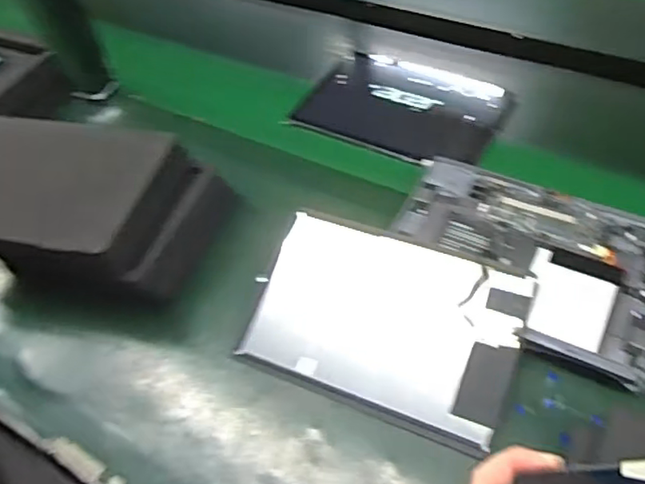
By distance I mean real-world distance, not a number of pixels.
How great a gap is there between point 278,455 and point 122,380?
18.2cm

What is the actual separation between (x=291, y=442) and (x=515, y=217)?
297mm

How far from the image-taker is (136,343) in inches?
25.19

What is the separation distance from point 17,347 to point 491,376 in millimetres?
482

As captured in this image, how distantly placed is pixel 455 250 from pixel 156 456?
0.321 meters

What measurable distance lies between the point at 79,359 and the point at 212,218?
194 millimetres

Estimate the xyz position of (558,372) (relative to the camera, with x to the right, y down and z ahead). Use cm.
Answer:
(20.2, 11.1, 49.6)

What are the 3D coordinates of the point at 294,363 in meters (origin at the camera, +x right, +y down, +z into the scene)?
(-0.023, 0.111, 0.562)

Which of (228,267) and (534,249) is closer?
(534,249)

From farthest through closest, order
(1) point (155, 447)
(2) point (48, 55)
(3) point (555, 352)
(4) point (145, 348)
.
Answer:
1. (2) point (48, 55)
2. (4) point (145, 348)
3. (1) point (155, 447)
4. (3) point (555, 352)

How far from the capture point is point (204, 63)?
37.69 inches

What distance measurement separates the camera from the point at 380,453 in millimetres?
506

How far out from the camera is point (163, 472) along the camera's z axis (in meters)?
0.533

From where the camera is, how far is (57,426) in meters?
0.582

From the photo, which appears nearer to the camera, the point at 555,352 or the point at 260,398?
the point at 555,352

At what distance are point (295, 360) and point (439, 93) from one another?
0.398 meters

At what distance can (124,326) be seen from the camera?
0.658 m

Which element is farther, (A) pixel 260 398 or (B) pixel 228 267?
(B) pixel 228 267

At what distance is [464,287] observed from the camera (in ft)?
1.751

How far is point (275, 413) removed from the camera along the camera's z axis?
21.54 inches

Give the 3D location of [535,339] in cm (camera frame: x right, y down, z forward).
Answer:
(18.6, 8.3, 50.4)

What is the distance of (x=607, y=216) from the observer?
0.559 metres

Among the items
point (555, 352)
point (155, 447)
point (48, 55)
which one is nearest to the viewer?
point (555, 352)
